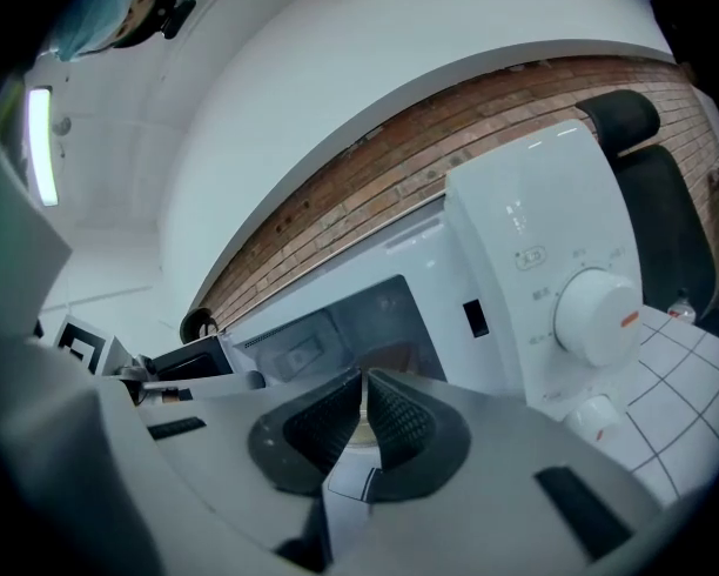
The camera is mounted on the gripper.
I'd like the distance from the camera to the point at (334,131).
The photo places the point at (334,131) at a depth of 423 millimeters.
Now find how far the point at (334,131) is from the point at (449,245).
A straight line from the point at (449,245) to the point at (334,131) would be 567 millimeters long.
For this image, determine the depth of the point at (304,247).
The depth at the point at (304,247) is 718 millimeters.
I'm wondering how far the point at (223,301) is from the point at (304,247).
distance from the point at (304,247) to the point at (223,301) is roughly 974 millimeters
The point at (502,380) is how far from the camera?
Along the camera's viewing axis, the point at (502,380) is 92 millimeters out.
